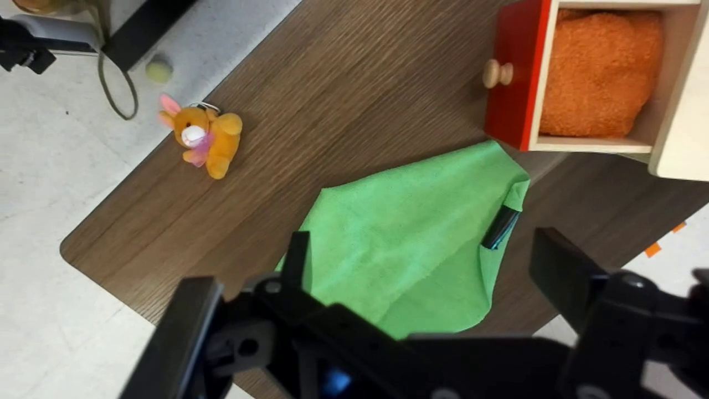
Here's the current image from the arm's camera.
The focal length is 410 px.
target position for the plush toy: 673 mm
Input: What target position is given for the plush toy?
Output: 673 mm
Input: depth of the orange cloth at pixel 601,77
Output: 13.4 inches
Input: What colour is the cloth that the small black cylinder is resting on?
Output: green
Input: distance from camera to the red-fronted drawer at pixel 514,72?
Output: 12.9 inches
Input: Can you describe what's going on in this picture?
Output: A robot gripper hovers over a brown wooden surface holding a green cloth with a small black object on it, a little plush toy, and an open red-fronted drawer with fuzzy orange fabric inside.
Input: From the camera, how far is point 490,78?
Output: 13.7 inches
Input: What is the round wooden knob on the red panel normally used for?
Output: pulling it open
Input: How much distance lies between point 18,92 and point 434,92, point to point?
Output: 44.7 inches
